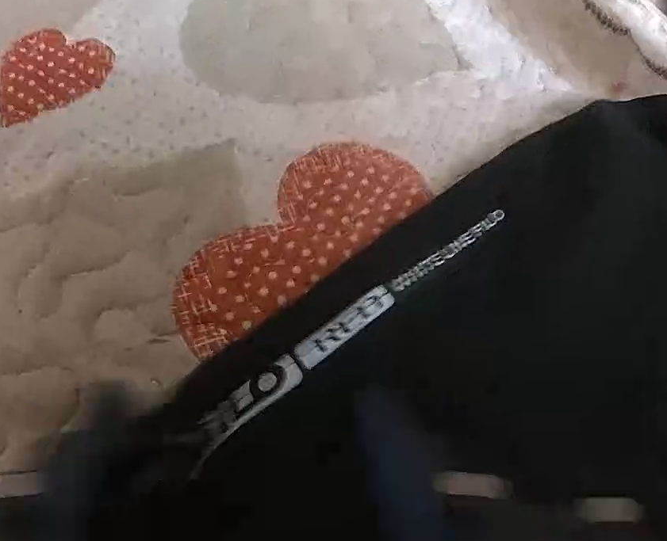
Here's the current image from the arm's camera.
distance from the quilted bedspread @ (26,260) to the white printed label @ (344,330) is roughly 9.0 centimeters
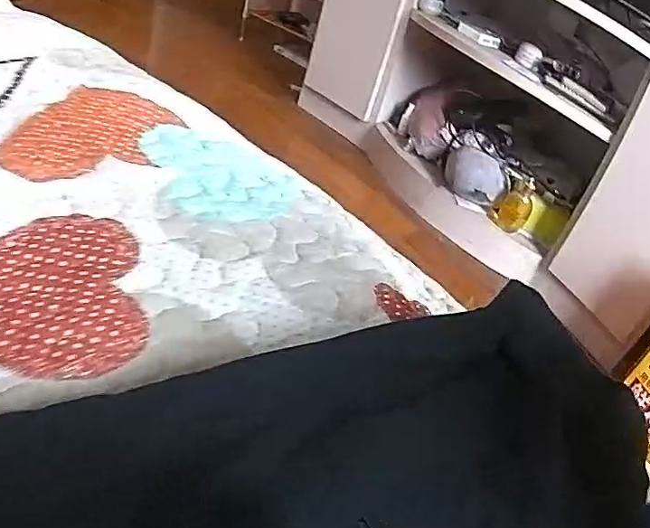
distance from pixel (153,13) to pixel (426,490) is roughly 253.7 centimeters
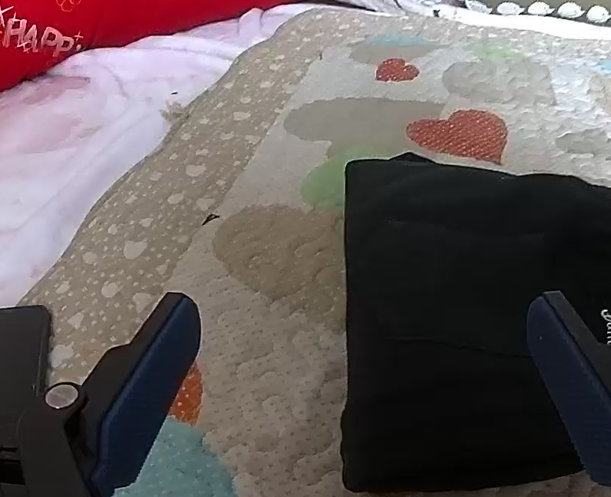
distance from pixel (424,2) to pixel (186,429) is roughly 68.4 centimeters
